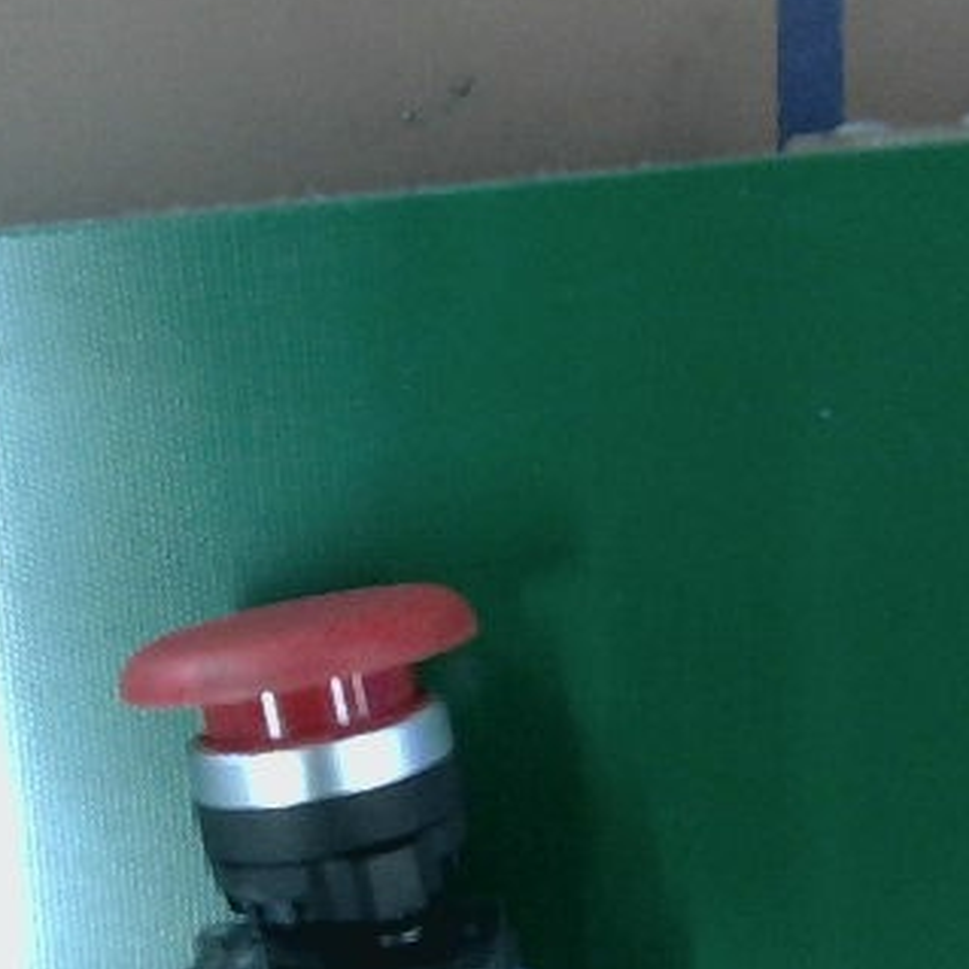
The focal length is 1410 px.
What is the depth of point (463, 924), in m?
0.157
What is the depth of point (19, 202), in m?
0.243
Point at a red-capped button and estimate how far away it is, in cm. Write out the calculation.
Location: (314, 669)
Endpoints: (133, 701), (462, 643)
Size in the image = √((462 − 133)² + (701 − 643)²) = 334 px
Real size ≈ 3.7 cm
Distance = focal length × real size / size in the image = 1410 × 3.7 / 334 = 15.6 cm
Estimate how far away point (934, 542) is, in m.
0.164
